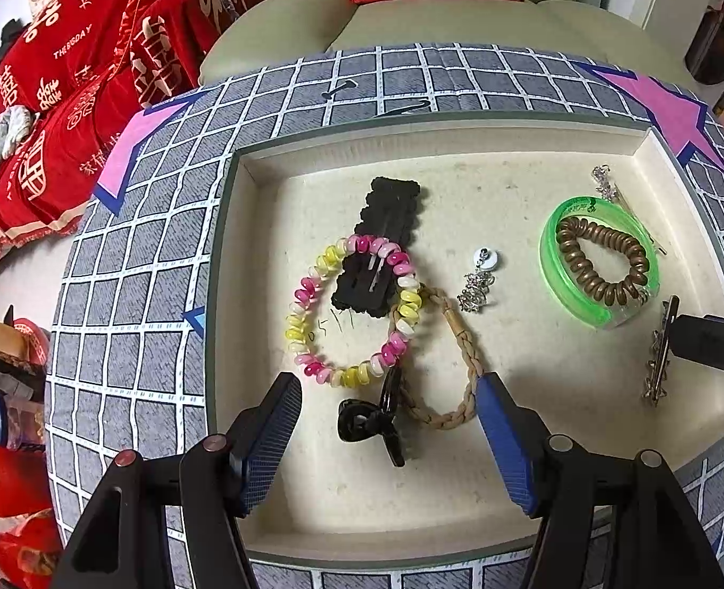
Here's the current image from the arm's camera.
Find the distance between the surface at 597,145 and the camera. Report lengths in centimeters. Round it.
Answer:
roughly 17 centimeters
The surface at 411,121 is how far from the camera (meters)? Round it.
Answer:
roughly 0.17 meters
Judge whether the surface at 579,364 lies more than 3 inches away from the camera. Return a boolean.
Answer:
true
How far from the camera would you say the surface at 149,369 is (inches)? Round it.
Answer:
roughly 7 inches
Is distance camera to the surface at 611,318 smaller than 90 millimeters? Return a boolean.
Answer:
false
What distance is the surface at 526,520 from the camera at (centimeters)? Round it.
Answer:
roughly 11 centimeters
